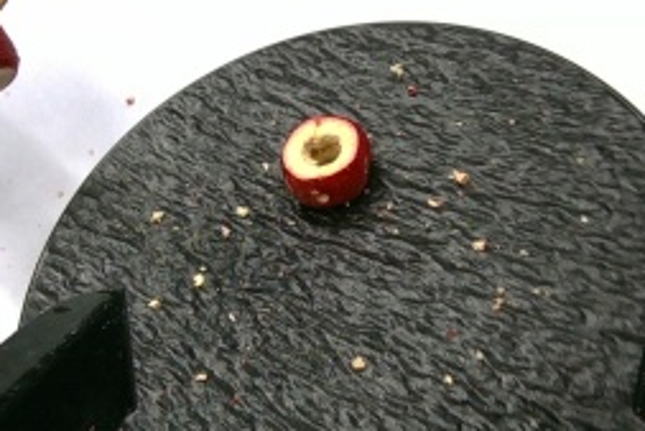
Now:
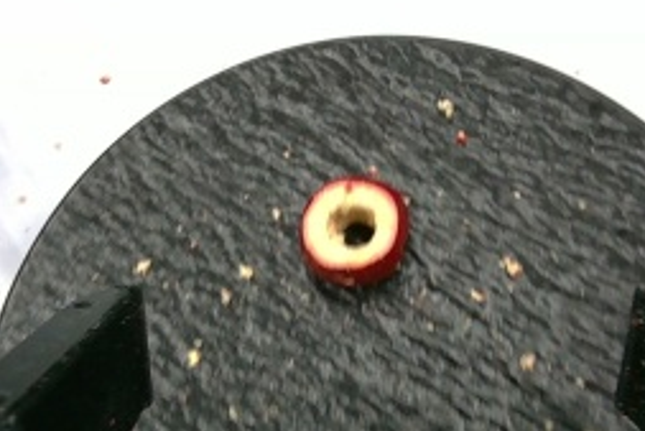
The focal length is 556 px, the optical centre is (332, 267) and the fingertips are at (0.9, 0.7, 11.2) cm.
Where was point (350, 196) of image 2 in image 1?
[319, 128]
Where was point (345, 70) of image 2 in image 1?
[316, 55]
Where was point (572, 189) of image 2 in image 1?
[502, 112]
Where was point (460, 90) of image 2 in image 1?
[407, 56]
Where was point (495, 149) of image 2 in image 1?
[439, 94]
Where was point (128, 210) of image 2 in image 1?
[144, 176]
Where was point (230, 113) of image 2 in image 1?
[227, 97]
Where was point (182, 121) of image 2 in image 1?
[189, 106]
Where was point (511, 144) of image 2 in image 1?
[450, 87]
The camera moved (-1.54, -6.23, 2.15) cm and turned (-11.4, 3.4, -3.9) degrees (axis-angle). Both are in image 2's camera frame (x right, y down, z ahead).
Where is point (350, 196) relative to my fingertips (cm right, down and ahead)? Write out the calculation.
In image 1: (319, 128)
Lens distortion: small
With the camera's turn undone = (319, 128) rotated by (11.4, -3.4, 3.9) degrees = (298, 0)
Parallax in y = 0 − 196 = -196 px
Pixels from centre = 0 − 267 = -267 px
Depth = (focal length × move down − pixels from centre × move ahead) ÷ parallax = (556 × (-6.23) − (-267) × 2.15) ÷ (-196) = (-3463.88 − (-574.05)) ÷ (-196) = -2889.83 ÷ (-196) = 14.7 cm
Right of the camera = (x − centre x) × depth ÷ focal length = (350 − 332) × 14.7 ÷ 556 = 0.5 cm
Down from the camera = (y − centre y) × depth ÷ focal length = (196 − 267) × 14.7 ÷ 556 = -1.9 cm
From the fingertips = (right, down, depth) − fingertips = (0.5, -1.9, 14.7) − (0.9, 0.7, 11.2) = (-0.4, -2.6, 3.5) cm
Would closing now pinch that exact spot? no
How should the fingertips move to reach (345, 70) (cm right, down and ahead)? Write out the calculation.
In image 1: (316, 55)
Lens distortion: small
With the camera's turn undone = (316, 55) rotated by (11.4, -3.4, 3.9) degrees = (299, -87)
Parallax in y = -87 − 70 = -157 px
Pixels from centre = -87 − 267 = -354 px
Depth = (focal length × move down − pixels from centre × move ahead) ÷ parallax = (556 × (-6.23) − (-354) × 2.15) ÷ (-157) = (-3463.88 − (-761.1)) ÷ (-157) = -2702.78 ÷ (-157) = 17.2 cm
Right of the camera = (x − centre x) × depth ÷ focal length = (345 − 332) × 17.2 ÷ 556 = 0.4 cm
Down from the camera = (y − centre y) × depth ÷ focal length = (70 − 267) × 17.2 ÷ 556 = -6.1 cm
From the fingertips = (right, down, depth) − fingertips = (0.4, -6.1, 17.2) − (0.9, 0.7, 11.2) = (-0.5, -6.8, 6.0) cm
Would closing now pinch that exact spot? no
